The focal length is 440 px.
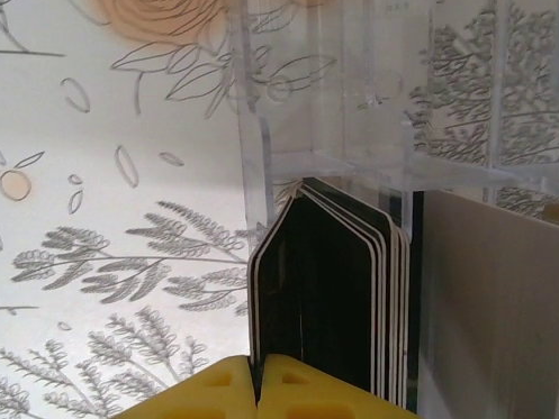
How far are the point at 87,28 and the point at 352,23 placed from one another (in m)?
0.074

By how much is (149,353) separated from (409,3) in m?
0.135

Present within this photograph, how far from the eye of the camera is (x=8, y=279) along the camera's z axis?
13.5 cm

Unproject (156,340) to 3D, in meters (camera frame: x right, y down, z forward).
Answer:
(-0.041, 0.044, 0.145)

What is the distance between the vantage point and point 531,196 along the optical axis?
14.1 cm

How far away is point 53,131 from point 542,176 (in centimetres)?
14.9

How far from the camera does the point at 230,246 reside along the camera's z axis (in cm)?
13.8

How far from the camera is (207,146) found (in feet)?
0.425

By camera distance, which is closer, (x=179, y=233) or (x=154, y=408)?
(x=154, y=408)

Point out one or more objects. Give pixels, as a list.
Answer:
- clear stand [337, 78]
- dark card [276, 280]

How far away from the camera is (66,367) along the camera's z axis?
0.145 meters

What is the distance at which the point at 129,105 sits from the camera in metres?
0.125

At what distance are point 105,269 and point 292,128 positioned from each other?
7.4cm

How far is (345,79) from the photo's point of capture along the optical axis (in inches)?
5.03

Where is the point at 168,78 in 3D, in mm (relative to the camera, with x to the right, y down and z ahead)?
(-32, -38, 124)

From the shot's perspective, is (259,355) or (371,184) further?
(371,184)

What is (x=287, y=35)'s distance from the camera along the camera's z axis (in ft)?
0.405

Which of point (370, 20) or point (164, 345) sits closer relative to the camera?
point (370, 20)
